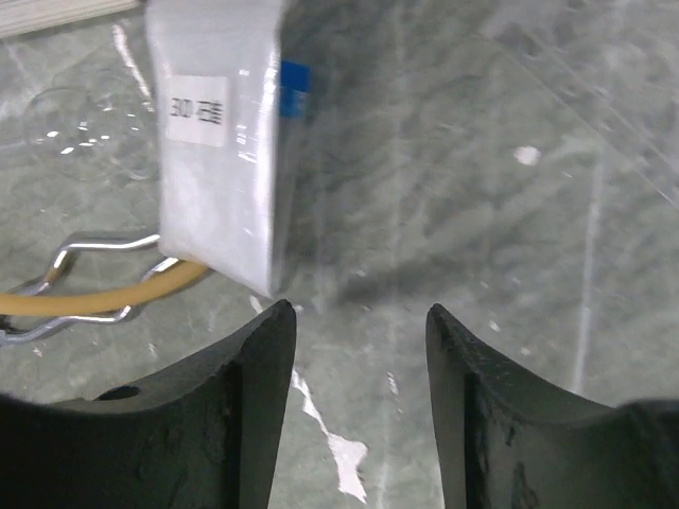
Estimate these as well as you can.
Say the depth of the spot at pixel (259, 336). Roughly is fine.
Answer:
Maybe 0.11 m.
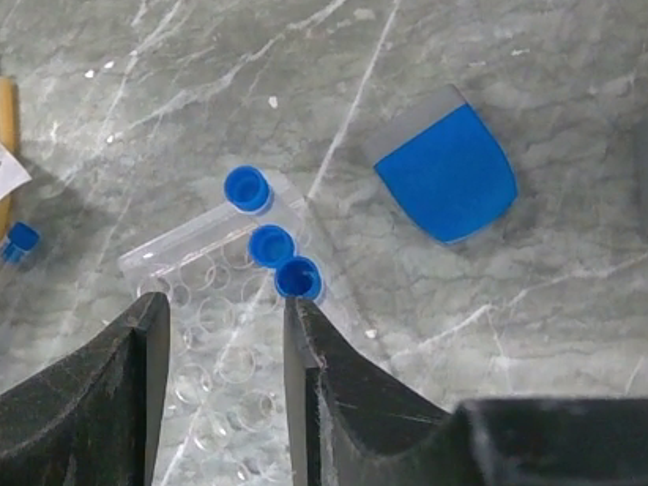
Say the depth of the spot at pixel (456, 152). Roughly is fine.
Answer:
Maybe 0.26 m.
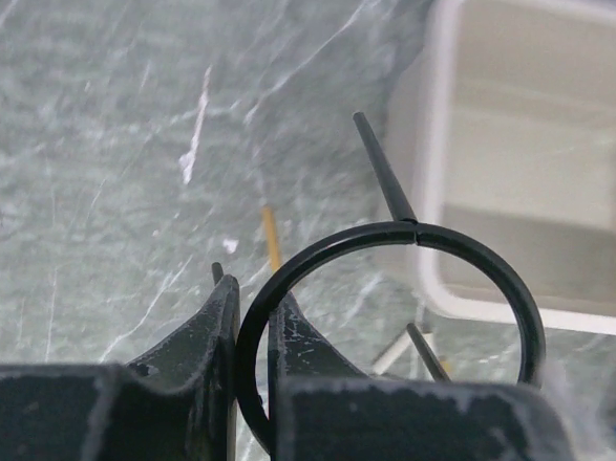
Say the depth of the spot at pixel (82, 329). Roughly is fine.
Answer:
Maybe 0.36 m.
